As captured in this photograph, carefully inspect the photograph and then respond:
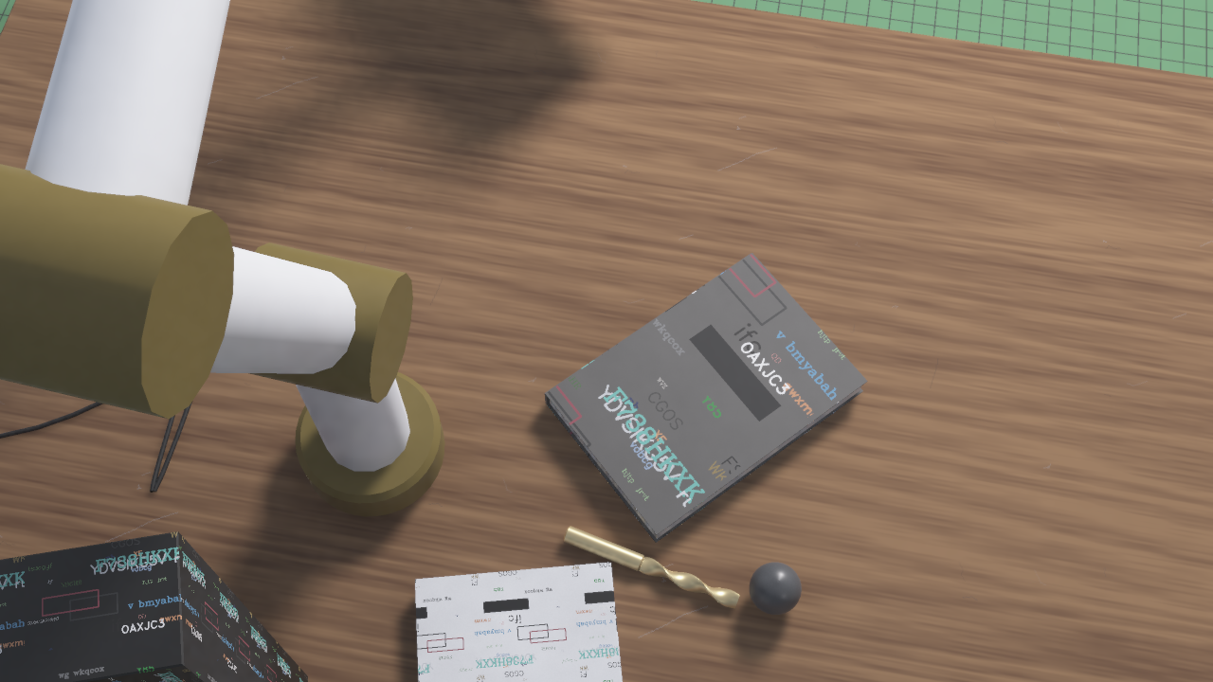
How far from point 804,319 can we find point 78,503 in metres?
0.49

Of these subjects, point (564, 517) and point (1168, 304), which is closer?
point (564, 517)

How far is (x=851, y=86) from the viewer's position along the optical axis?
1058mm

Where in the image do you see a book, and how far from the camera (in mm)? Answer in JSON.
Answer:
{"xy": [704, 395], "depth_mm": 931}

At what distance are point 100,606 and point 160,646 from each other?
0.03 m

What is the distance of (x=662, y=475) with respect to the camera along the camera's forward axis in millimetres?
907

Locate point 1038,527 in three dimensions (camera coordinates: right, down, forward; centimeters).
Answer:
(28.1, 12.1, 91.3)

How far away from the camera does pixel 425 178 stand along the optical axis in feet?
3.35

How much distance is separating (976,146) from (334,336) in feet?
1.82

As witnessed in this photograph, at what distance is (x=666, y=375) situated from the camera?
93.7 centimetres

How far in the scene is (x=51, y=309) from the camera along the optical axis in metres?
0.44

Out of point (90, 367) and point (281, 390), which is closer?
point (90, 367)

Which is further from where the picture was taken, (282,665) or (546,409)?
(546,409)

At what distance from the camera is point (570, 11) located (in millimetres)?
1085

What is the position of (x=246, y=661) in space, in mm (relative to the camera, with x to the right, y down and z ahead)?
(-178, 159, 696)

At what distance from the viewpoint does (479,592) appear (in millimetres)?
875

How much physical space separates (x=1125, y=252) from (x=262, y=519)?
625 millimetres

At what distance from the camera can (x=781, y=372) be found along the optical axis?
93.8 cm
